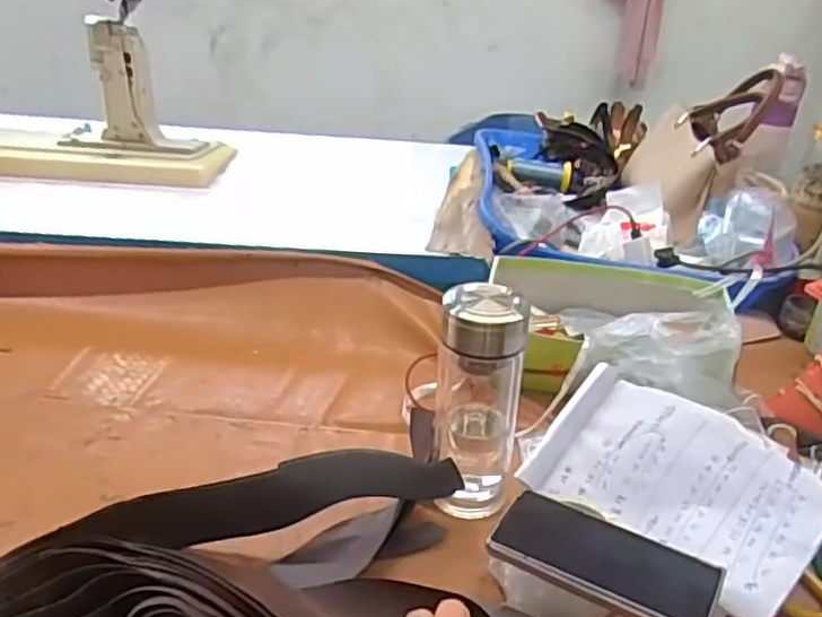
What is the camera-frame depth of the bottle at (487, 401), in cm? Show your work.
Edges: (487, 282), (469, 520)
Actual size parallel to the image plane ~ 20.0 cm
Size in pixels = sqrt((487 - 469)**2 + (520 - 282)**2) = 239 px
Focal length ~ 740 px
Depth = focal length * actual size / size in pixels = 740 * 20.0 / 239 = 61.9 cm
